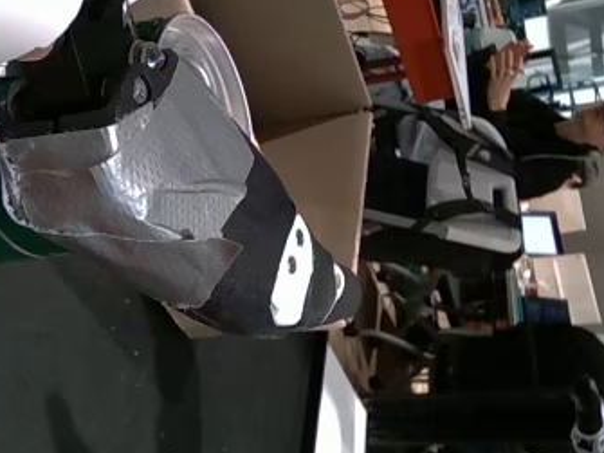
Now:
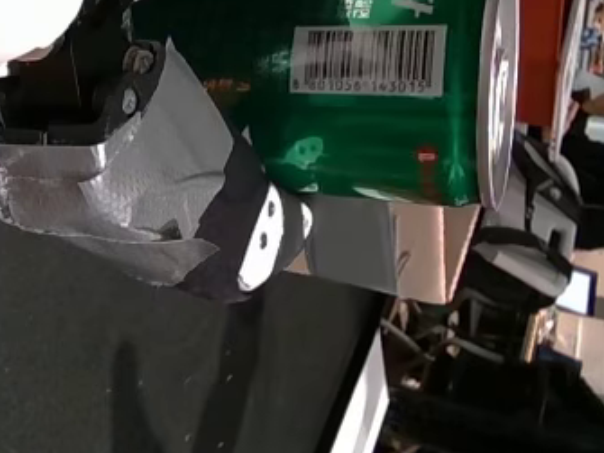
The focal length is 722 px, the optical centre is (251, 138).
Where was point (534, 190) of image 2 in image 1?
[465, 157]
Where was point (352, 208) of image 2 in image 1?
hidden
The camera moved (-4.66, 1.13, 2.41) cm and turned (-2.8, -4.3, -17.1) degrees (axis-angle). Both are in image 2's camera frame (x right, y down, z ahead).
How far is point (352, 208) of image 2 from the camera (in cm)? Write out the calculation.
Same point in image 1: hidden, so can't triangulate
Depth ≈ 31.6 cm
